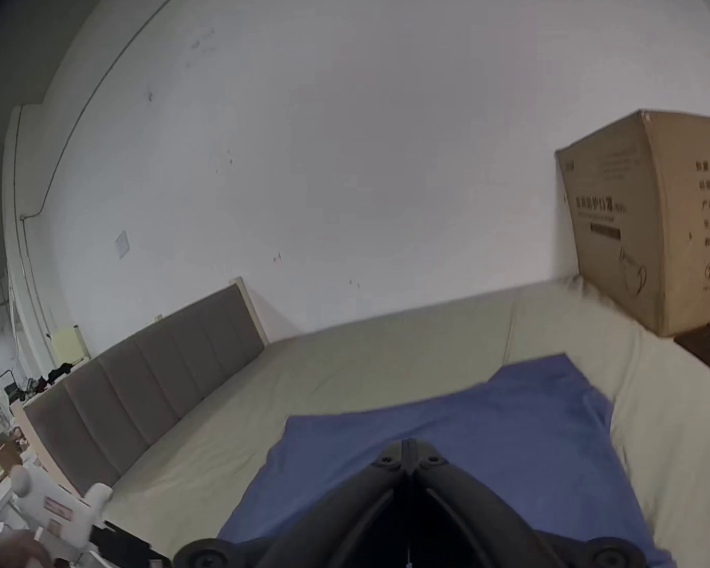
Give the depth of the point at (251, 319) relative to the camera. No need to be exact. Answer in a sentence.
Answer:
The camera sees the point at (251, 319) at a depth of 1.45 meters.
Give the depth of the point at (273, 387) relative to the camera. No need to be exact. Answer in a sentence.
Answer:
The camera sees the point at (273, 387) at a depth of 0.90 meters.
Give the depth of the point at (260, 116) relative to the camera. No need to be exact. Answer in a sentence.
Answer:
The camera sees the point at (260, 116) at a depth of 1.23 meters.
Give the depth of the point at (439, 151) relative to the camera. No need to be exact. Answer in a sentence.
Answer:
The camera sees the point at (439, 151) at a depth of 1.02 meters.
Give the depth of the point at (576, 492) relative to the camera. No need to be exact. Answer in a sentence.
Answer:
The camera sees the point at (576, 492) at a depth of 0.22 meters.
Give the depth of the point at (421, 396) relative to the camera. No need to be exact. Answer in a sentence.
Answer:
The camera sees the point at (421, 396) at a depth of 0.57 meters.
